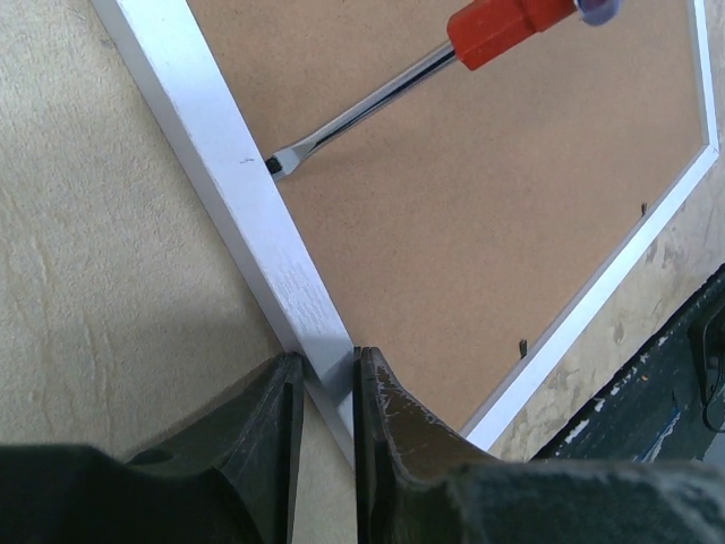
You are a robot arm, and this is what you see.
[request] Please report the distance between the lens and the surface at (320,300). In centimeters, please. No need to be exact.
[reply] Around 15 centimeters
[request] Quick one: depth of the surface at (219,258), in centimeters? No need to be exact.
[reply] Around 14 centimeters
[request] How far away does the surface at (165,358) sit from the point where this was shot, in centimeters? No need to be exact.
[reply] Around 13 centimeters
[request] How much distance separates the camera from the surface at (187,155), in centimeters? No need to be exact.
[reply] Around 12 centimeters
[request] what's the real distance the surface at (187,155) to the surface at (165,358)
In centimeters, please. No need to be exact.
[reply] Around 5 centimeters
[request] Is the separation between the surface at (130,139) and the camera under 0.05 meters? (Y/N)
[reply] N
